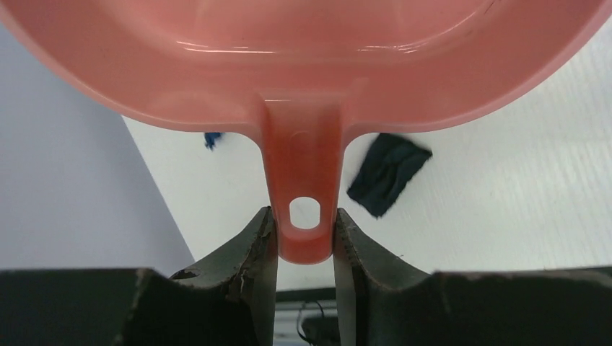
In this image, which is closer: the spot at (x=359, y=236) or the spot at (x=285, y=331)? Answer in a sentence.
=> The spot at (x=359, y=236) is closer.
Tell me the distance from the viewpoint to the spot at (x=217, y=266). Tell me briefly.
=> Maybe 0.078m.
Is the spot at (x=411, y=135) nearer to the point the photo was taken from than the spot at (x=380, y=275)? Yes or no?
=> No
Depth to the spot at (x=317, y=79), please. Tell me briefly.
=> 0.100m.
